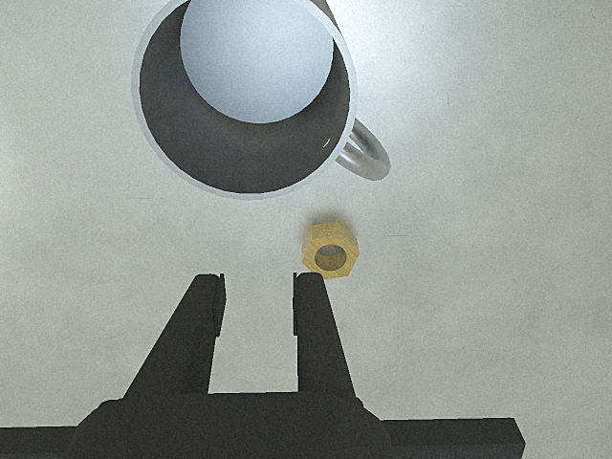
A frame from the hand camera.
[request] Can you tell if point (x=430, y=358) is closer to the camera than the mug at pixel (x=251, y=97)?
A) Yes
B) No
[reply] B
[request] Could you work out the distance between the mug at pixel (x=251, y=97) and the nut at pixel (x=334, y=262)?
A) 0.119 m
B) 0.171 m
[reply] A
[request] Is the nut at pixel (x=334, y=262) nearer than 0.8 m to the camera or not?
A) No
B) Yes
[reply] B
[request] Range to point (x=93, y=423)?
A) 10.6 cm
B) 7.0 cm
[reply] B
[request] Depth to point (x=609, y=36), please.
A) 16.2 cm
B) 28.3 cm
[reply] B
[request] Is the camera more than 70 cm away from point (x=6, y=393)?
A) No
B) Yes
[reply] A
